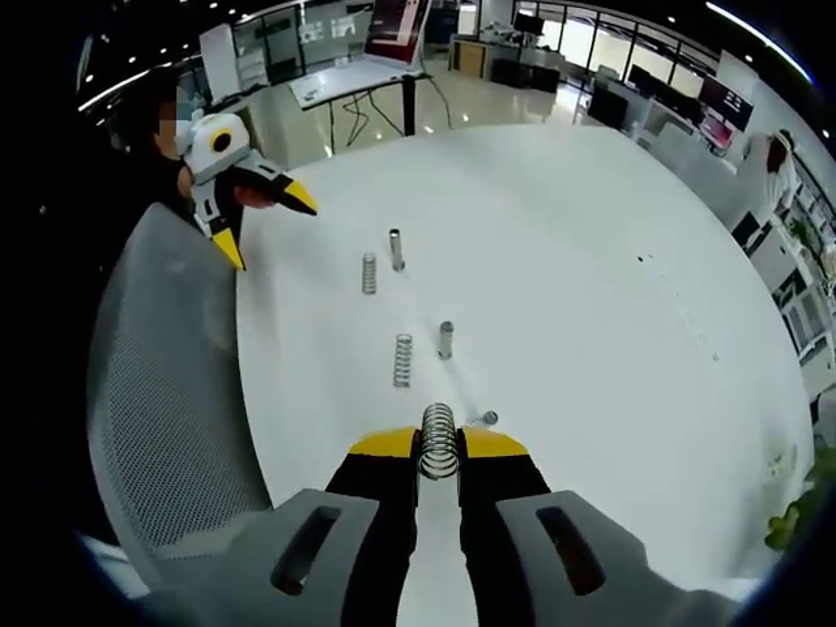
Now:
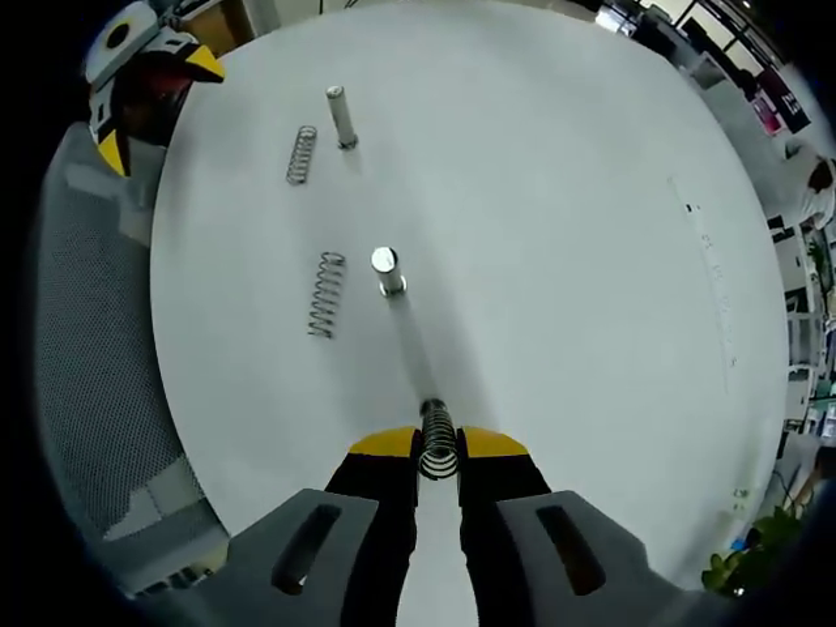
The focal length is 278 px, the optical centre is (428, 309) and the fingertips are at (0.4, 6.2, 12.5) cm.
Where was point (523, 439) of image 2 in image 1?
[524, 441]
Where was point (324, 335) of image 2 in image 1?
[404, 385]
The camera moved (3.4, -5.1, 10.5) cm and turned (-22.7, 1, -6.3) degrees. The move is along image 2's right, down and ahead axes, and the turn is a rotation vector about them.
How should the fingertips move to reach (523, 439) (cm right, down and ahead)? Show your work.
Match in image 1: (524, 441)
Lens distortion: too large to triangulate
Depth by eye ≈ 16.1 cm
Right of the camera ≈ 6.2 cm
Down from the camera ≈ 8.6 cm
Offset = (right, down, depth) - fingertips = (6.2, 8.6, 16.1) - (0.4, 6.2, 12.5) = (5.8, 2.4, 3.6) cm
Is that point where the fingertips would close? no
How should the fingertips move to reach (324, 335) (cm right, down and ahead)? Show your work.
Match in image 1: (404, 385)
Lens distortion: small
Corrected for the turn = (404, 385) rotated by (22.7, -1, 6.3) degrees = (398, 270)
Parallax in x = 398 - 324 = 74 px
Pixels from centre = 398 - 428 = -30 px
Depth = (focal length × move right - pixels from centre × move ahead) / parallax = (278 × 3.4 - (-30) × 10.5) / 74 = (945.2 - (-315)) / 74 = 1260.2 / 74 = 17.0 cm
Right of the camera ≈ -6.7 cm
Down from the camera ≈ 1.6 cm
Offset = (right, down, depth) - fingertips = (-6.7, 1.6, 17.0) - (0.4, 6.2, 12.5) = (-7.1, -4.6, 4.5) cm
Is that point where the fingertips would close? no
